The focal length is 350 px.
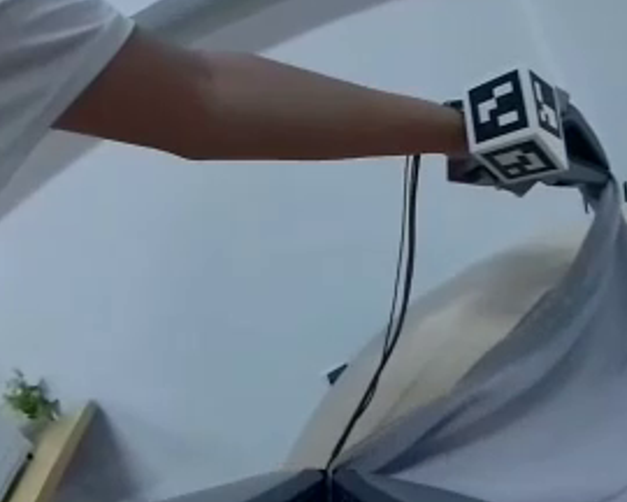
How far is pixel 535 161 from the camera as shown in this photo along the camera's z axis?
274mm

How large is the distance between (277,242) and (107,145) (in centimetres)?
48.6

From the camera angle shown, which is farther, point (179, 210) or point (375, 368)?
point (179, 210)

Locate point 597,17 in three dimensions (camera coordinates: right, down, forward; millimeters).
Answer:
(883, -783, 826)

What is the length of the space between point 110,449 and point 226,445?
0.391 m

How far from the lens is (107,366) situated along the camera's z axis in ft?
2.939

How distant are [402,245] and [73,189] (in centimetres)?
87.7

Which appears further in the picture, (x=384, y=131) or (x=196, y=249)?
(x=196, y=249)

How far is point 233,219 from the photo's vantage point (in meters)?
0.876

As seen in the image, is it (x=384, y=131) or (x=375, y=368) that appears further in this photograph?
(x=375, y=368)

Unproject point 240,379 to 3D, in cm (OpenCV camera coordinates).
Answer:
(-21.9, 37.4, 97.2)

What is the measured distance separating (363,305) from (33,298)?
928mm

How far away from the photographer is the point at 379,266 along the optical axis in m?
0.970

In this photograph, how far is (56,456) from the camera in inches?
27.14

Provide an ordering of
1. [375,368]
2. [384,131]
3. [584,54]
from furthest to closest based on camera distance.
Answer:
[584,54] > [375,368] > [384,131]

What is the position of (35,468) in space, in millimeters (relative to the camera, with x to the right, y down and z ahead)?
(-733, 533, 670)

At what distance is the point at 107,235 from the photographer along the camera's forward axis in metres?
0.827

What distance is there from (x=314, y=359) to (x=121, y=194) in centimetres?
68.8

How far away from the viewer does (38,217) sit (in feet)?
2.562

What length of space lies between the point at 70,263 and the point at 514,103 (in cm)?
98.7

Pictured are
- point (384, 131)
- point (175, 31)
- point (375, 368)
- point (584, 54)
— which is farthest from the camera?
point (584, 54)

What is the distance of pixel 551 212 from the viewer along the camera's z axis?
1.031 metres

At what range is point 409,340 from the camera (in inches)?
19.01
